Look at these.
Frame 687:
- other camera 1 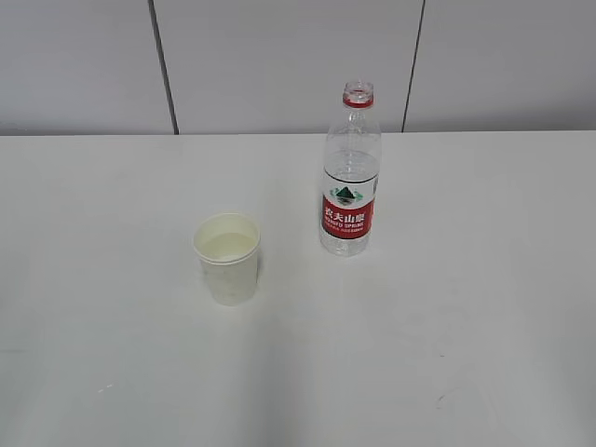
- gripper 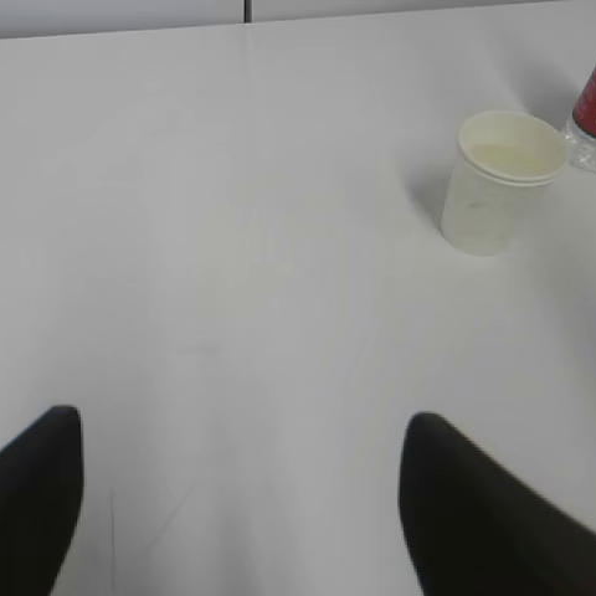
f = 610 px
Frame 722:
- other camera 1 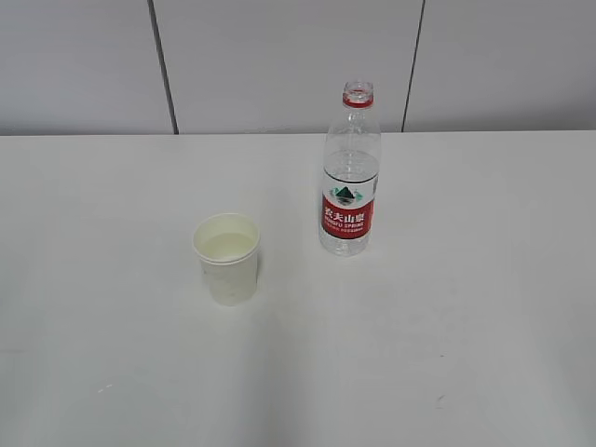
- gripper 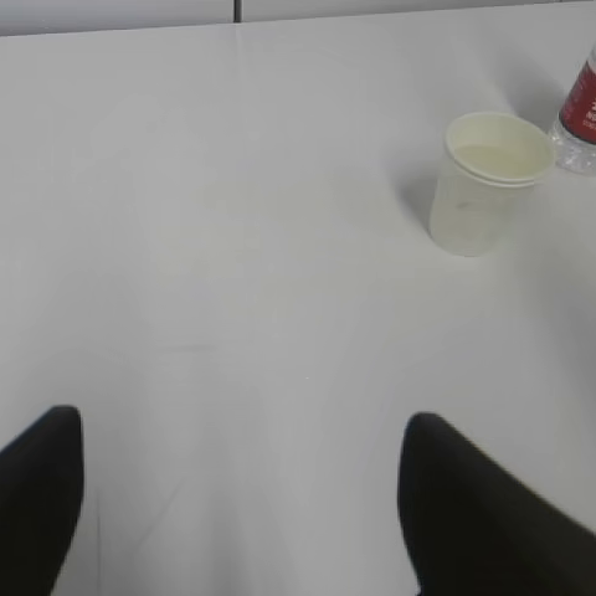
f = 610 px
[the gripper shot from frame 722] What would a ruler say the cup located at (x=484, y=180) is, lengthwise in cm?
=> The estimate for the length of the cup located at (x=484, y=180) is 10cm.
